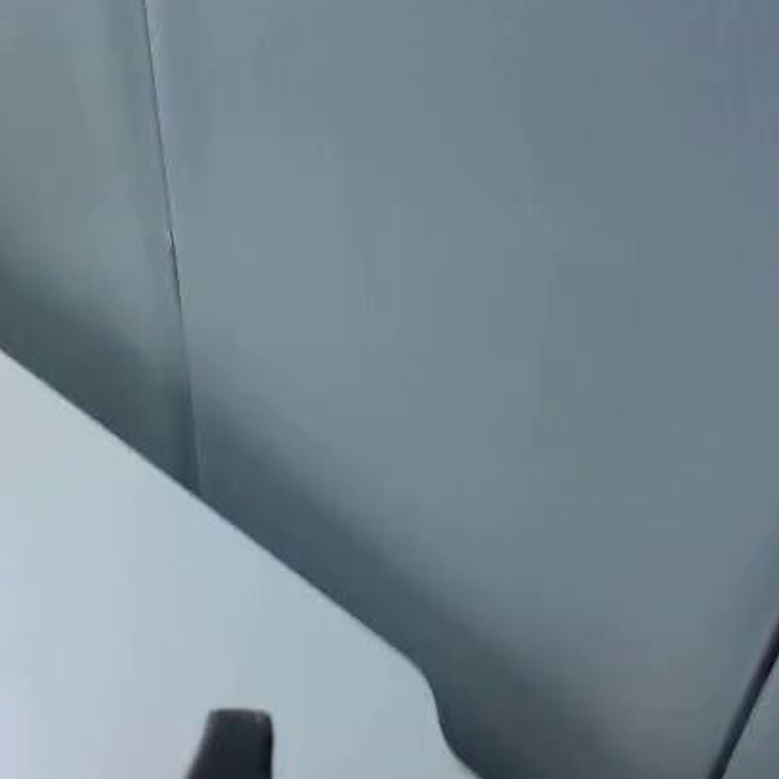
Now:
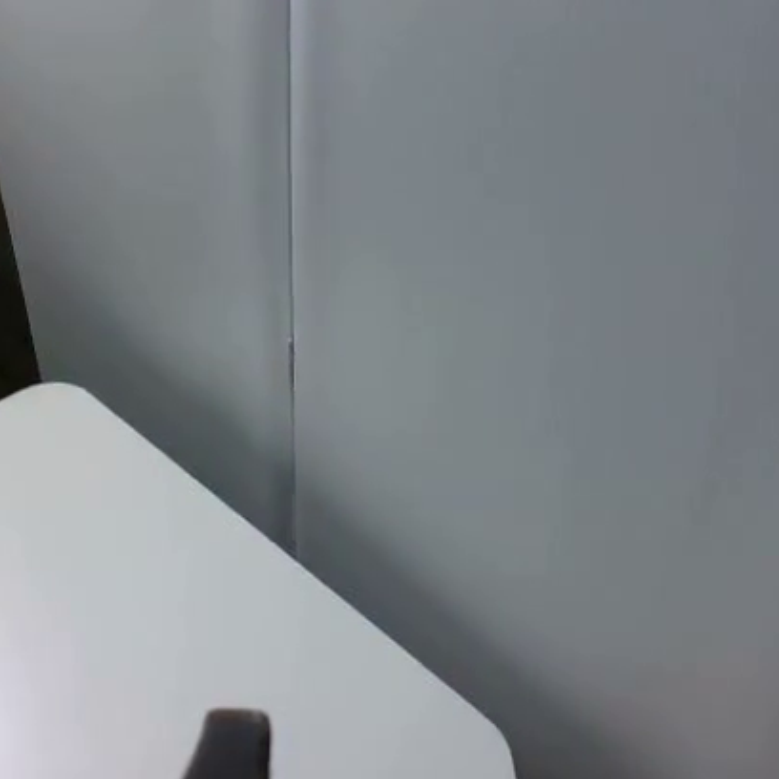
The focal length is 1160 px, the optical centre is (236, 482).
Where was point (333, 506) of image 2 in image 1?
[231, 433]
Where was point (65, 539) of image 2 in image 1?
out of view
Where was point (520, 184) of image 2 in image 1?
out of view
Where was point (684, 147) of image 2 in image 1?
out of view
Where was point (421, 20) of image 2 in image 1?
out of view
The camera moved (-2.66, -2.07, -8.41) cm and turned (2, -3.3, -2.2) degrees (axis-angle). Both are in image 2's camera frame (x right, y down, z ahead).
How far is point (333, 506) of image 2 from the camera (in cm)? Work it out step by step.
Match in image 1: (231, 433)
Lens distortion: small
Without the rotation = (231, 433) rotated by (-2, 3.3, 2.2) degrees = (299, 475)
Parallax in x = 299 - 333 = -34 px
Pixels from centre = 299 - 236 = 63 px
Depth = (focal length · move right - pixels from centre · move ahead) / parallax = (1160 · (-2.66) - 63 · (-8.41)) / (-34) = (-3085.6 - (-529.83)) / (-34) = -2555.77 / (-34) = 75.2 cm
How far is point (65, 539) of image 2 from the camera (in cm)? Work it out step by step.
Match in image 1: out of view, so can't triangulate
Depth by eye ≈ 82.3 cm
